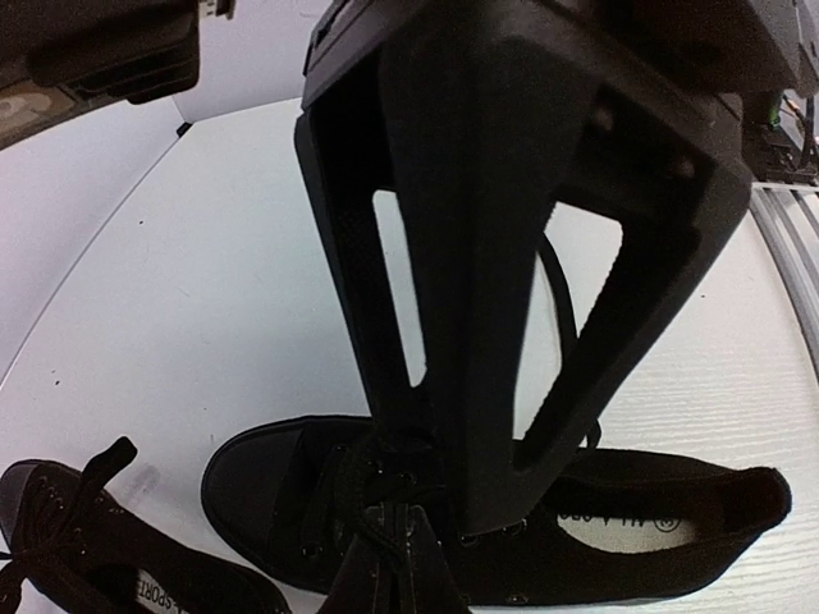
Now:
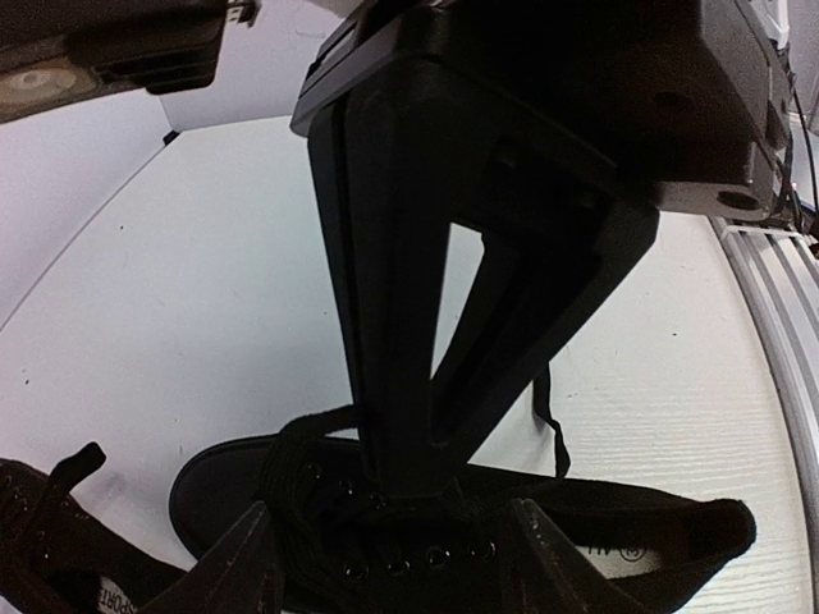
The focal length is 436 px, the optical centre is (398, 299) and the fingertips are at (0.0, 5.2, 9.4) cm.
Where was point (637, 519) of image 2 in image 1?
[671, 490]
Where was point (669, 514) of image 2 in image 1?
[704, 485]
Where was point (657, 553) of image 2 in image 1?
[691, 523]
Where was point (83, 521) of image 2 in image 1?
[118, 515]
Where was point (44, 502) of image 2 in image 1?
[78, 499]
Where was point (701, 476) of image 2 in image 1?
[735, 442]
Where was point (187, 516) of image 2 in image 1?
[219, 503]
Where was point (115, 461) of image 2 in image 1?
[147, 453]
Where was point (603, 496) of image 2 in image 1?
[635, 466]
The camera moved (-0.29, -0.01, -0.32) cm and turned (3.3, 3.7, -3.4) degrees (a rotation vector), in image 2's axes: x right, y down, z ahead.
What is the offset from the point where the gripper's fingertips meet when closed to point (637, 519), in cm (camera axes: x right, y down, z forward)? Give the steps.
Same point in image 1: (671, 490)
Lens distortion: too large to triangulate
Depth by eye: about 14.3 cm
Right of the camera: about 9.7 cm
Down from the camera: about 9.0 cm
From the fingertips = (right, down, depth) - fingertips = (9.7, 9.0, 14.3) - (0.0, 5.2, 9.4) = (9.7, 3.8, 4.9) cm
Would closing now pinch that exact spot? no
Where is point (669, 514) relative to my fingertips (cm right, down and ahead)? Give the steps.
Same point in image 1: (704, 485)
Lens distortion: too large to triangulate
Depth by eye: about 13.6 cm
Right of the camera: about 10.8 cm
Down from the camera: about 8.6 cm
From the fingertips = (right, down, depth) - fingertips = (10.8, 8.6, 13.6) - (0.0, 5.2, 9.4) = (10.8, 3.4, 4.2) cm
Would closing now pinch that exact spot? no
